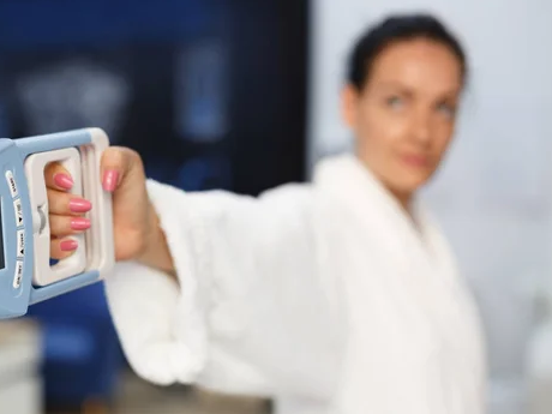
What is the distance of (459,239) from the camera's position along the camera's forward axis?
4.50 ft

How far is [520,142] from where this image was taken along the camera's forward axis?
1.33 metres

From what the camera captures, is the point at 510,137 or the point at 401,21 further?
the point at 510,137

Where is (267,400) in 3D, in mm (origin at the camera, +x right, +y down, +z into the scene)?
(-19, 418, 1805)

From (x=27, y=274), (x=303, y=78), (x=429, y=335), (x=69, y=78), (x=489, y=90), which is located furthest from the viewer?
(x=69, y=78)

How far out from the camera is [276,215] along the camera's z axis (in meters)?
0.49

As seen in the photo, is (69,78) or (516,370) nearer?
(516,370)

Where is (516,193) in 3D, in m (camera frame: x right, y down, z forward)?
(0.38, -0.02, 1.34)

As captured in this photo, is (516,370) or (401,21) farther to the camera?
(516,370)

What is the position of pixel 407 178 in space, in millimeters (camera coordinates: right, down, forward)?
(99, -22, 631)

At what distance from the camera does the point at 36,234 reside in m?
0.35

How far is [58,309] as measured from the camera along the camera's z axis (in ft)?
6.55

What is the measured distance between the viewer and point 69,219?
0.36 meters

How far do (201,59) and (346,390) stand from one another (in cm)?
138

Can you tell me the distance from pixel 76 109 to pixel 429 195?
0.89 metres

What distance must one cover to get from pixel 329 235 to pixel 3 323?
0.94 m

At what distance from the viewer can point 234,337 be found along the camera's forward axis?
47 centimetres

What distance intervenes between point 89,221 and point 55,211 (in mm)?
15

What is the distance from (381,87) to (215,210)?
24 centimetres

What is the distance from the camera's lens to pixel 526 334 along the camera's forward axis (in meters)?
1.32

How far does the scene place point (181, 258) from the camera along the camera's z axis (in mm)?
409

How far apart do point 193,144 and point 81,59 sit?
0.34 meters

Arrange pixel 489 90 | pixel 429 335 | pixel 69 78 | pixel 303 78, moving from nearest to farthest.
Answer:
pixel 429 335, pixel 489 90, pixel 303 78, pixel 69 78
